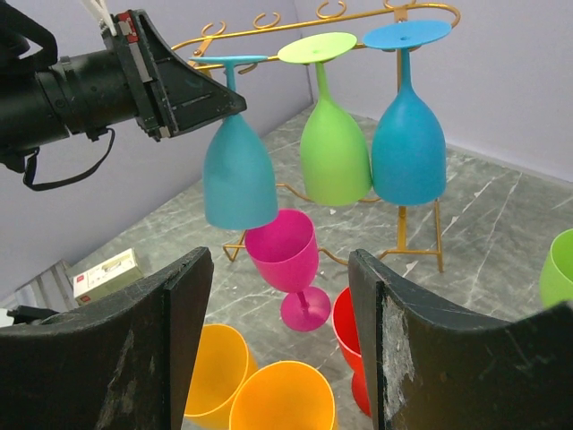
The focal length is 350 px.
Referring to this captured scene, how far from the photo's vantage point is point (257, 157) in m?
0.36

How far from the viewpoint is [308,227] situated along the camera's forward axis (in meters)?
0.42

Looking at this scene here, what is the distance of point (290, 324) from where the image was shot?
50.1cm

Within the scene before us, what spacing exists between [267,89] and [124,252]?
0.50 metres

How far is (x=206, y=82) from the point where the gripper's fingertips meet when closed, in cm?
22.5

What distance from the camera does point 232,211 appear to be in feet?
1.21

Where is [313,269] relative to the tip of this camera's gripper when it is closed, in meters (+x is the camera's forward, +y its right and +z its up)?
(0.270, 0.028, -0.051)

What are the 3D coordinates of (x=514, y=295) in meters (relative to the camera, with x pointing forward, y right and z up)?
(0.465, 0.295, -0.110)

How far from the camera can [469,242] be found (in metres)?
0.54

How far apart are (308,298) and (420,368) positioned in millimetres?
465

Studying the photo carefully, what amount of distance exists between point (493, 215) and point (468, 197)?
5.4cm

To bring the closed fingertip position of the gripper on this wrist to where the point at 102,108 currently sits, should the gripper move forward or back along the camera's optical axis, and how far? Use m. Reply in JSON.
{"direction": "forward", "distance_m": 0.127}

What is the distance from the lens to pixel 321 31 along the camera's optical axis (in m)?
0.81

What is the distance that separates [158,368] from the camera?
93 mm

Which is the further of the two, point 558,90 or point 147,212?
point 147,212

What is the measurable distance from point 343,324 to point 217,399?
0.16m

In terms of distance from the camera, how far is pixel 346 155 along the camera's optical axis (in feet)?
1.23

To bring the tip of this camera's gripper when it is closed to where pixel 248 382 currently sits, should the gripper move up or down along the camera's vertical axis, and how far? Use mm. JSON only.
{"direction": "down", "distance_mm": 127}

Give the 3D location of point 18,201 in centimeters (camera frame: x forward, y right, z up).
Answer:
(61.1, -48.3, 2.0)

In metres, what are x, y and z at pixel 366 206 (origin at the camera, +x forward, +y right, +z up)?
(0.638, 0.133, 0.011)

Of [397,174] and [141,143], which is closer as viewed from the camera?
[397,174]

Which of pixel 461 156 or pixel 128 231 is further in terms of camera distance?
pixel 128 231

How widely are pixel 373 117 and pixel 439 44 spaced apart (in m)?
0.25

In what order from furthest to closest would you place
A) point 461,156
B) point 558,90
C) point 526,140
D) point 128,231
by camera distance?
point 128,231, point 461,156, point 526,140, point 558,90

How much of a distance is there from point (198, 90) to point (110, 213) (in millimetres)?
520

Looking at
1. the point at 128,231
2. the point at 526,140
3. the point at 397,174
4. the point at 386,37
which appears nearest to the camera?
the point at 386,37

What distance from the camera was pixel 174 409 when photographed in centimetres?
10.4
